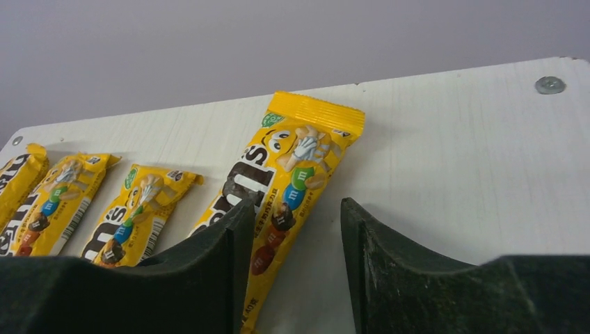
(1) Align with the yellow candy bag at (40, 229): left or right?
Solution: Left
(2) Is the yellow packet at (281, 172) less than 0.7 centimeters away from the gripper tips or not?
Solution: No
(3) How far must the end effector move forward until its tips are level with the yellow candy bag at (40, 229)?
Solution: 0.4 inches
